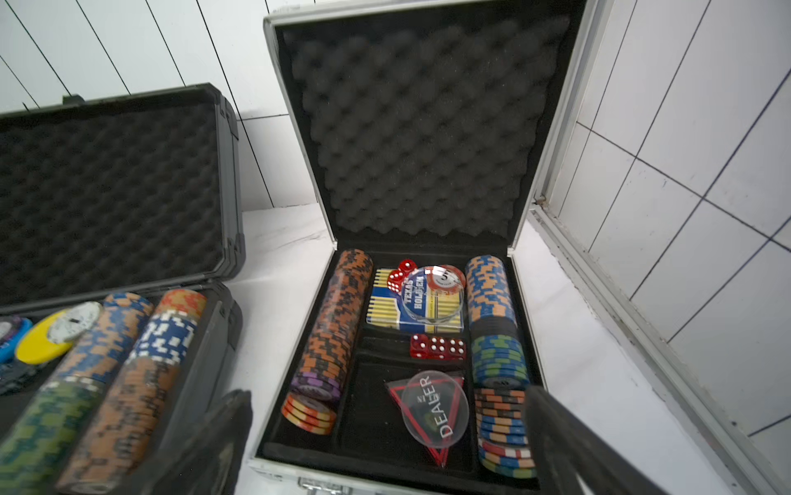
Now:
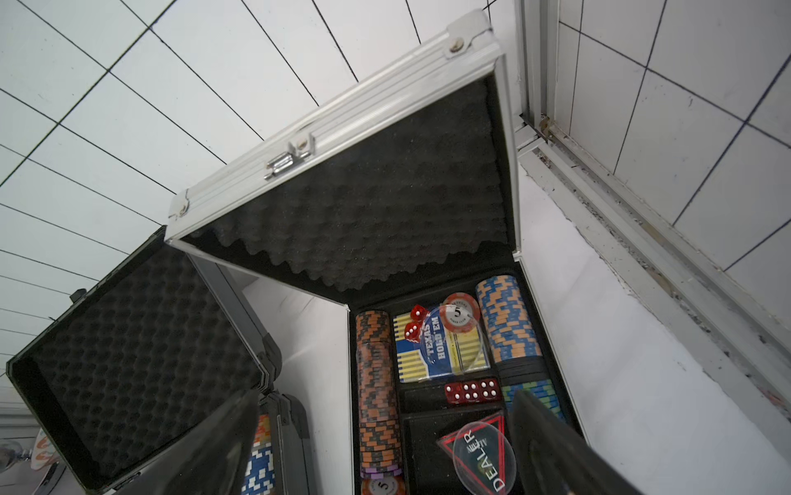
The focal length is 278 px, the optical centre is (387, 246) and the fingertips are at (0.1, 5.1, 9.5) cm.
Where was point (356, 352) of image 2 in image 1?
[331, 278]
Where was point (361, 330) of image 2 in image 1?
[345, 261]
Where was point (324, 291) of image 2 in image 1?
[327, 210]
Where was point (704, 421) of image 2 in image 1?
[649, 431]
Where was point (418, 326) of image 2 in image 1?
[404, 275]
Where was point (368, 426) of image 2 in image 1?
[322, 336]
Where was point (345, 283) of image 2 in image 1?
[347, 215]
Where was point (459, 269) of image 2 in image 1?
[456, 245]
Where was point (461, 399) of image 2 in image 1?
[426, 348]
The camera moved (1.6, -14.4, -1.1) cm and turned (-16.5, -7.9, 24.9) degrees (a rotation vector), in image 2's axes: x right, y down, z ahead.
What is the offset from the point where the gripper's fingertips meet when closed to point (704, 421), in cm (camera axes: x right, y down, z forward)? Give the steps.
Same point in image 1: (649, 431)
Lens distortion: small
Without the rotation = (649, 431) rotated by (16.5, 7.9, -24.9) degrees = (747, 217)
Parallax in y = 217 − 421 = -204 px
Pixels from centre = 217 − 246 = -29 px
Depth = (focal length × move down − pixels from centre × move ahead) ÷ parallax = (278 × (-14.4) − (-29) × (-1.1)) ÷ (-204) = (-4003.2 − 31.9) ÷ (-204) = -4035.1 ÷ (-204) = 19.8 cm
Right of the camera ≈ 22.7 cm
Down from the camera ≈ 11.7 cm
From the fingertips = (right, down, depth) − fingertips = (22.7, 11.7, 19.8) − (0.1, 5.1, 9.5) = (22.6, 6.6, 10.3) cm
Is that point where the fingertips would close? no
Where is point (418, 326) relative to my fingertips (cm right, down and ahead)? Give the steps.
Same point in image 1: (404, 275)
Lens distortion: small
Without the rotation = (404, 275) rotated by (16.5, 7.9, -24.9) degrees = (436, 178)
Parallax in y = 178 − 326 = -148 px
Pixels from centre = 178 − 246 = -68 px
Depth = (focal length × move down − pixels from centre × move ahead) ÷ parallax = (278 × (-14.4) − (-68) × (-1.1)) ÷ (-148) = (-4003.2 − 74.8) ÷ (-148) = -4078 ÷ (-148) = 27.6 cm
Right of the camera ≈ 3.1 cm
Down from the camera ≈ 7.4 cm
From the fingertips = (right, down, depth) − fingertips = (3.1, 7.4, 27.6) − (0.1, 5.1, 9.5) = (3.0, 2.3, 18.1) cm
Is that point where the fingertips would close? no
